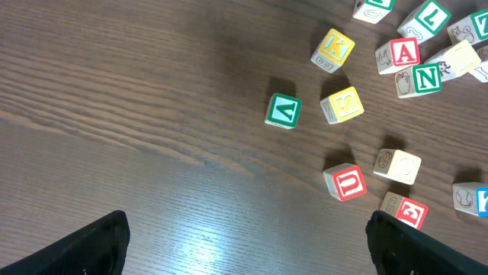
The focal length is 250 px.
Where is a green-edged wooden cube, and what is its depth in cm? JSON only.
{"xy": [285, 105], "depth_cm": 25.7}
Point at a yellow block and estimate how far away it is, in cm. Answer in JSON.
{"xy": [336, 46], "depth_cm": 26.0}
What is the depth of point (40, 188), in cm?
28.1
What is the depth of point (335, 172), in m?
0.262
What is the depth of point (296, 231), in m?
0.285
